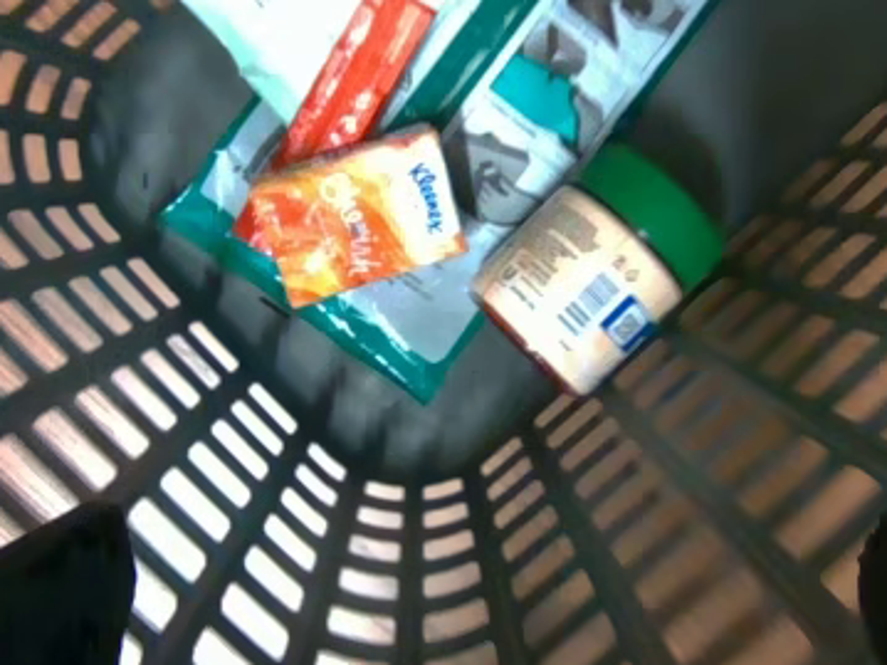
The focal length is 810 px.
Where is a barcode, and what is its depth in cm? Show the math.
Position in the image: (586, 307)
Endpoints: (567, 327), (612, 282)
Size in pixels = sqrt((612 - 567)**2 + (327 - 282)**2) = 64 px
True size ~ 2.4 cm
Distance = focal length * true size / size in pixels = 810 * 2.4 / 64 = 30.4 cm
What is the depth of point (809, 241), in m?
0.300
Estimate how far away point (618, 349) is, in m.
0.304
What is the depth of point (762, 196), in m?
0.358
